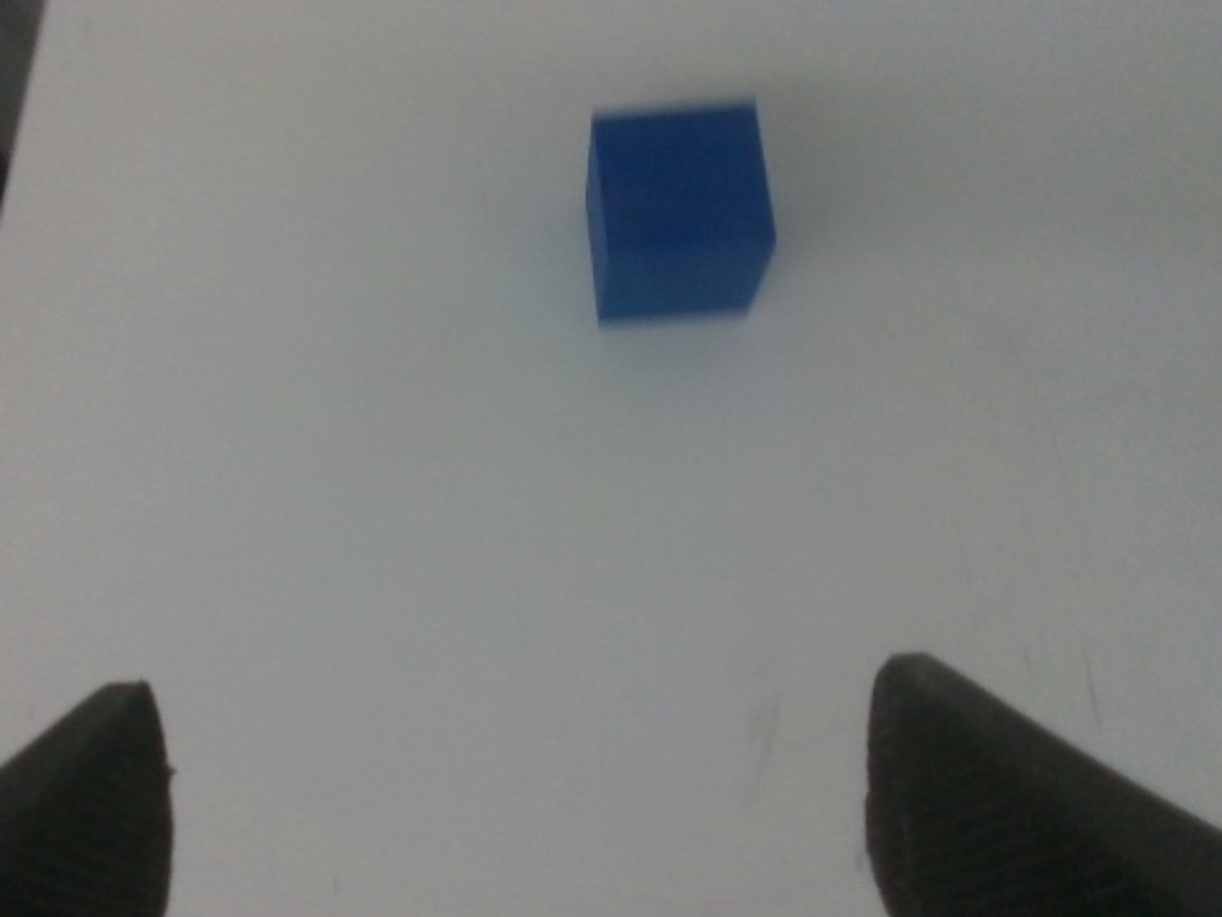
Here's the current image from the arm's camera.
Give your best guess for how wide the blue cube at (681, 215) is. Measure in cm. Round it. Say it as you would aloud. five centimetres
